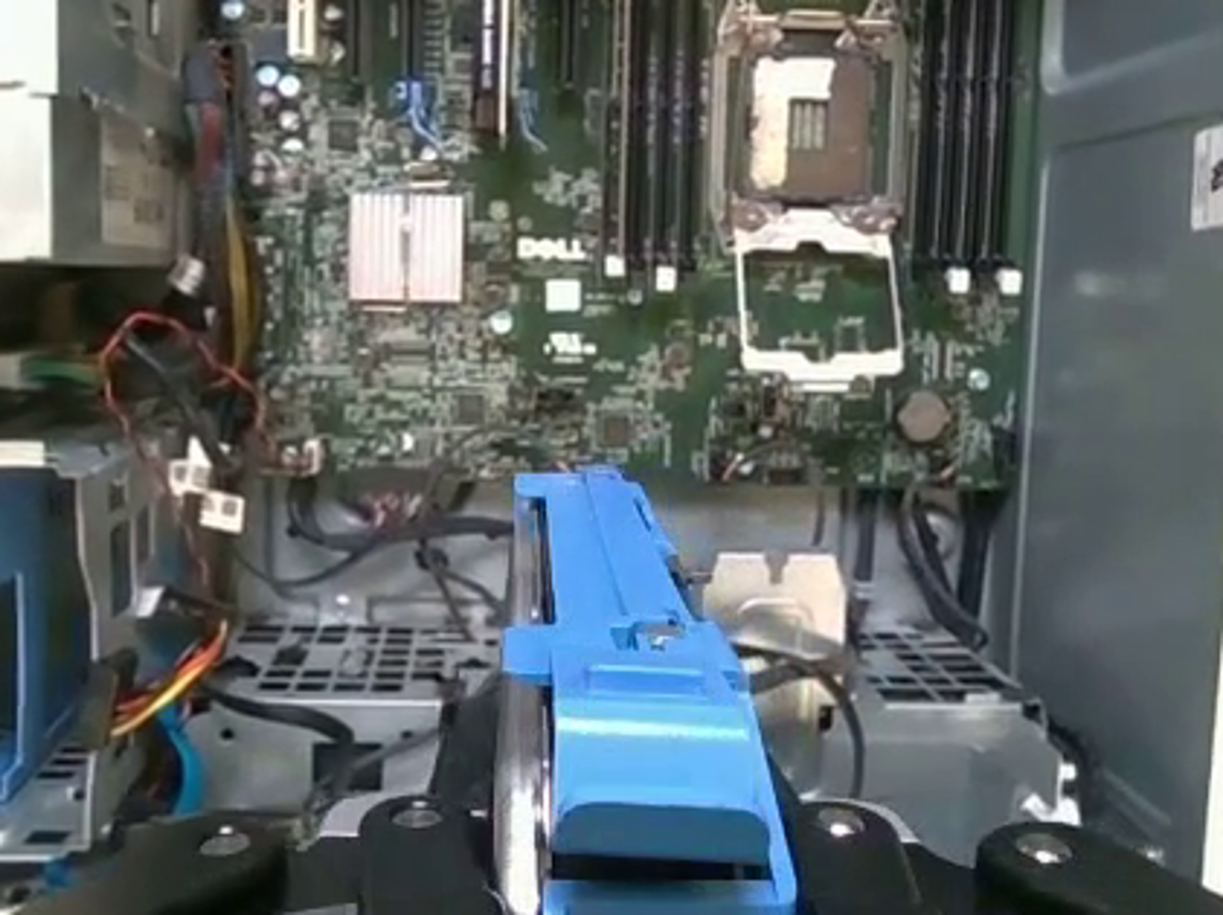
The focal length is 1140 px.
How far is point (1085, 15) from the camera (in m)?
0.43
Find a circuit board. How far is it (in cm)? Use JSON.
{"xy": [541, 132], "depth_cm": 44.8}
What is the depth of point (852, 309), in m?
0.46
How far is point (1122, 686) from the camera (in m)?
0.38
